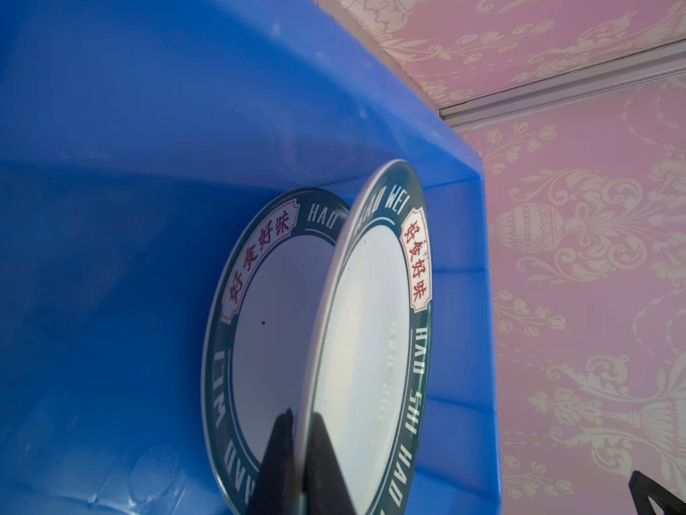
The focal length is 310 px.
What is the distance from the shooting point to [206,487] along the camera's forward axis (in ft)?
0.447

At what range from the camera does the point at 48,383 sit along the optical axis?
0.089 m

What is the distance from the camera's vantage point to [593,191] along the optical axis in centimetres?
54.3

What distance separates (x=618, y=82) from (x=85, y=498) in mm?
703

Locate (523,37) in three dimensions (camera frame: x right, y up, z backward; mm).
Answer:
(216, 251, -408)

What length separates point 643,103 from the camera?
20.03 inches

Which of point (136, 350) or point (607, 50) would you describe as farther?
point (607, 50)

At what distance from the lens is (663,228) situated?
51.1 cm

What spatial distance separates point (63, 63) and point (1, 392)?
0.089 meters

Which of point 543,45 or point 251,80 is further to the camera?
point 543,45

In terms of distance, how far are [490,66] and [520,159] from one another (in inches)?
6.93

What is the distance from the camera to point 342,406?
0.159 m

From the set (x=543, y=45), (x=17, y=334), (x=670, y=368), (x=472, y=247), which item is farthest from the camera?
(x=670, y=368)

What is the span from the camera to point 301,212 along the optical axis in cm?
17.7

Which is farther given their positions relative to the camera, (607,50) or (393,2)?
(607,50)

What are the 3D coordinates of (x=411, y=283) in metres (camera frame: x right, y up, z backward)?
(0.041, -0.015, -0.201)

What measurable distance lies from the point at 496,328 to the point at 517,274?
10.1 cm

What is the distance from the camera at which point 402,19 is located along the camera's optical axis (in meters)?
0.339

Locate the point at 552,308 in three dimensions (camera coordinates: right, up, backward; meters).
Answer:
(0.347, -0.079, -0.581)

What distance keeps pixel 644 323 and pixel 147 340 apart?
66.6 centimetres

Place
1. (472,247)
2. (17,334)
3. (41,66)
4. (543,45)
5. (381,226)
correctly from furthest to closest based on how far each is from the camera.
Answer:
(543,45) > (472,247) > (381,226) > (17,334) > (41,66)

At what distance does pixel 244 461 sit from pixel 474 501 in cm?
18.8

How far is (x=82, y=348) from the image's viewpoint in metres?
0.097
